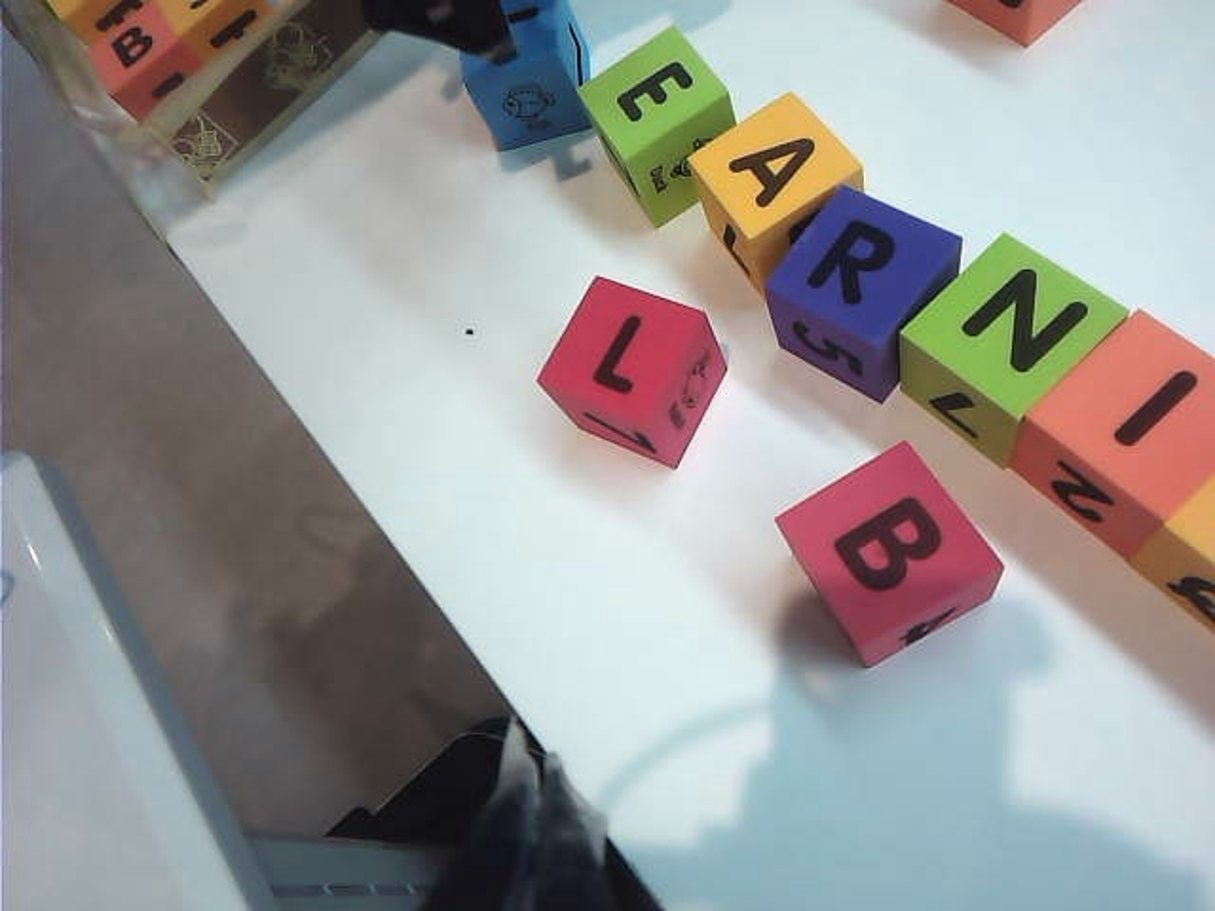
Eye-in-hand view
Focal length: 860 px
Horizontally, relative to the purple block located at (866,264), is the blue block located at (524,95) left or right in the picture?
Left.
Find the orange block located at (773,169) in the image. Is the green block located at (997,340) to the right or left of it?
Right.
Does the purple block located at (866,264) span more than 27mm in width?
Yes.
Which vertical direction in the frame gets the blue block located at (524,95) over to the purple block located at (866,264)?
Down.
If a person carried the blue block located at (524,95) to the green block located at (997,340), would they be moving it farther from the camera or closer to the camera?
Closer.
